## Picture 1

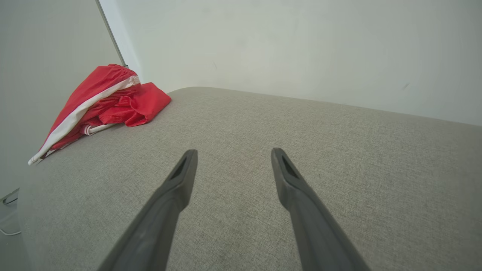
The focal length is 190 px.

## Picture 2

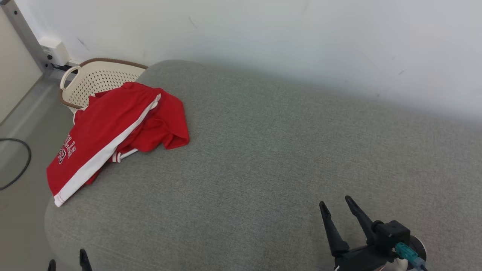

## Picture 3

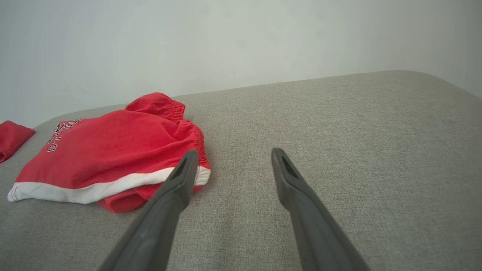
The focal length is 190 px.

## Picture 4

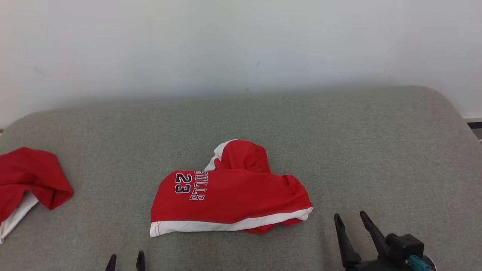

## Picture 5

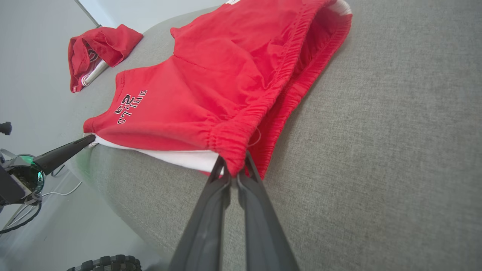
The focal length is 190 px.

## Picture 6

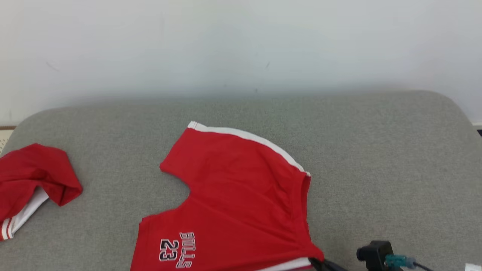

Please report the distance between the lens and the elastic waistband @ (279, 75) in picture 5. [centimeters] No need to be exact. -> 16
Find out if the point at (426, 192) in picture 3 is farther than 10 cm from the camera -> Yes
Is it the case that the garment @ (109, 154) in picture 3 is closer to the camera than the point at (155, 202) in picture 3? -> No
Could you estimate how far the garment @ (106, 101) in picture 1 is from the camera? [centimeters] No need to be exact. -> 37
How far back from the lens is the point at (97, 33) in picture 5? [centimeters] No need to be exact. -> 40
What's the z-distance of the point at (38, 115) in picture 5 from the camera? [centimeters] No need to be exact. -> 77
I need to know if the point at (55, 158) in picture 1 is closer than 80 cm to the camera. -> Yes
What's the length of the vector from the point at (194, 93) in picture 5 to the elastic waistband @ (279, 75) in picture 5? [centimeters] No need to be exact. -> 10
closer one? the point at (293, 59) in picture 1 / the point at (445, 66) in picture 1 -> point at (445, 66) in picture 1
